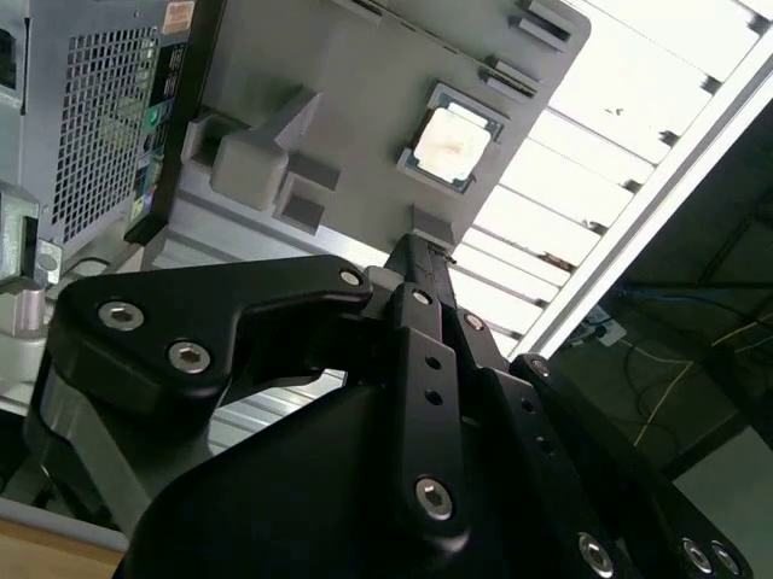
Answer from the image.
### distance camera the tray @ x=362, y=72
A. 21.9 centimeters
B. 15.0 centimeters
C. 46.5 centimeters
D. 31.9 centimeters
D.

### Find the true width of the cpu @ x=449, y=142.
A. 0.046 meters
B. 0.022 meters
A.

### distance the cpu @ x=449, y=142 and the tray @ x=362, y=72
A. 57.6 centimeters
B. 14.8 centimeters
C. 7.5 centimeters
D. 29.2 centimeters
C.

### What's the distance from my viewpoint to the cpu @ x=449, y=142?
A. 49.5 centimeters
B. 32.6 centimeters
B.

